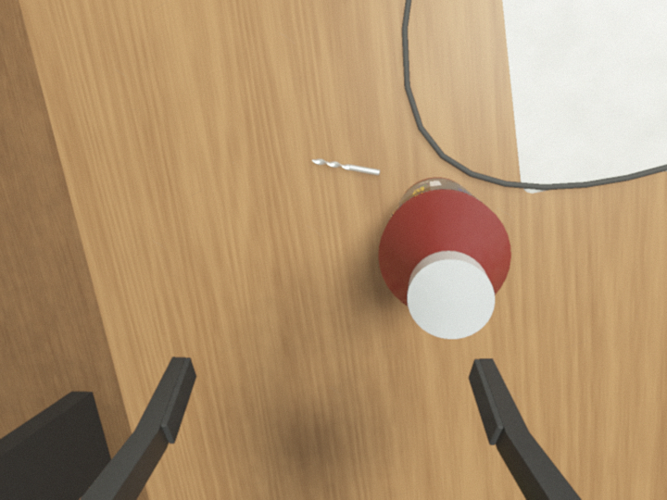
Q1. Distance of the bottle at x=445, y=277 from the lens?
A1. 14.1 centimeters

Q2. am i right that point x=326, y=231 is further from camera than point x=522, y=113
True or false?
A2. true

Q3. Which is farther away in this picture, point x=282, y=432 or point x=259, y=115?
A3. point x=282, y=432

Q4. For this image, determine the depth of point x=648, y=438.
A4. 34.5 centimeters

Q5. Compute the depth of point x=369, y=89 in camera coordinates.
A5. 33.0 centimeters

